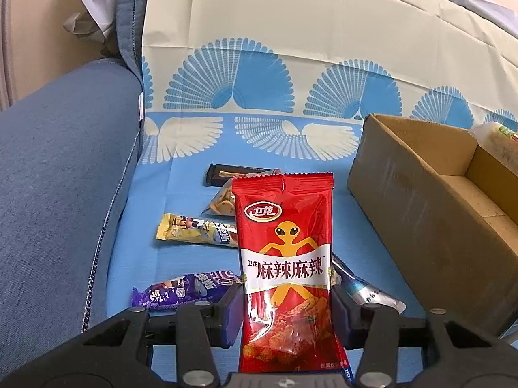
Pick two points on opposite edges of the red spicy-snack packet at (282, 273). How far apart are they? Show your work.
Actual size ≈ 4.6 cm
Endpoints: (242, 275), (329, 272)
Size in pixels = √((329 - 242)² + (275 - 272)²) = 87 px
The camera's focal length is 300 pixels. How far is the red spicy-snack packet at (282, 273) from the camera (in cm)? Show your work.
Distance = focal length · actual size / size in pixels = 300 · 4.6 / 87 = 15.9 cm
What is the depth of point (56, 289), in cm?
16.1
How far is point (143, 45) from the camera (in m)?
0.464
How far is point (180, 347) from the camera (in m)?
0.070
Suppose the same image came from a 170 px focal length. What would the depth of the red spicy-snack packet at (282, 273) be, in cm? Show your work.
Distance = focal length · actual size / size in pixels = 170 · 4.6 / 87 = 9.0 cm
